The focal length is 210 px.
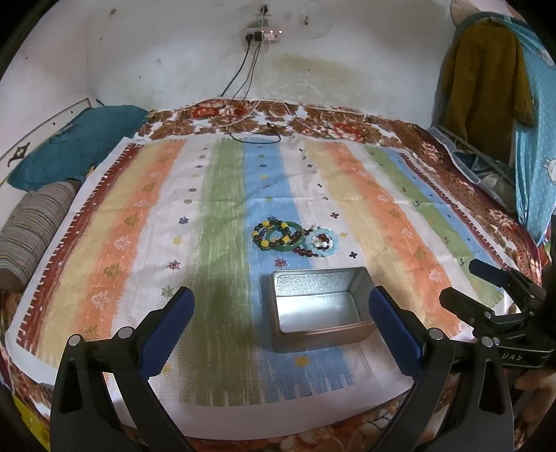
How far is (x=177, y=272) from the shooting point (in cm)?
32.1

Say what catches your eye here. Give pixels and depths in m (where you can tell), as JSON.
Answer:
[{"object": "dark red bead bracelet", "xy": [305, 251]}, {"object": "striped cloth", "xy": [215, 216], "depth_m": 0.436}, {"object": "teal cushion", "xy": [76, 146]}, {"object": "green bangle", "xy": [282, 239]}, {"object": "floral bedspread", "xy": [313, 118], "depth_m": 0.917}, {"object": "pale blue bead bracelet", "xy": [321, 243]}]

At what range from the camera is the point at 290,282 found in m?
0.30

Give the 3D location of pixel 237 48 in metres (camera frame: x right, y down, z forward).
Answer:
(-0.212, -0.857, 0.727)

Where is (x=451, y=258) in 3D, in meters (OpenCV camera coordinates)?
(0.434, 0.074, 0.418)

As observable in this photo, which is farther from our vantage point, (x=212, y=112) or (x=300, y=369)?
(x=212, y=112)

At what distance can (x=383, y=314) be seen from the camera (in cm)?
9.2

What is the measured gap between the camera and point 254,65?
2.641 ft

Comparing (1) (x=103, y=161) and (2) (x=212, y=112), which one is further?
(2) (x=212, y=112)

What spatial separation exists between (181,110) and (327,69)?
0.76 meters

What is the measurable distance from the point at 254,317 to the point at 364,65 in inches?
49.05

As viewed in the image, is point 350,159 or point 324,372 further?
point 350,159

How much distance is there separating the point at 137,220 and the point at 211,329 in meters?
0.30

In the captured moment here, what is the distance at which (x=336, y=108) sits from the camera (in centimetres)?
100.3

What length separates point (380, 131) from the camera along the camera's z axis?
3.110ft

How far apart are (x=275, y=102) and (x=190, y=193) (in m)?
0.73

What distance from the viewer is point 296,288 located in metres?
0.31

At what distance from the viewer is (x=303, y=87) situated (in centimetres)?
91.4
